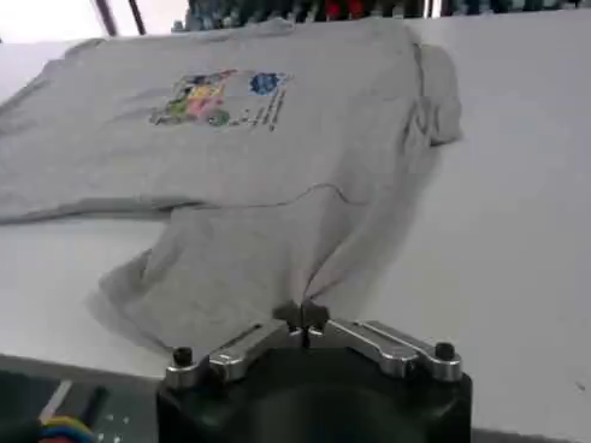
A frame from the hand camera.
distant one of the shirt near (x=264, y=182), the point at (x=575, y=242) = The shirt near (x=264, y=182).
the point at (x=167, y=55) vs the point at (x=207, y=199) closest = The point at (x=207, y=199).
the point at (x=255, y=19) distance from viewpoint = 143.4 cm.
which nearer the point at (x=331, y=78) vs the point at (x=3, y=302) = The point at (x=3, y=302).
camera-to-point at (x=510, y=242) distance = 27.0 cm.
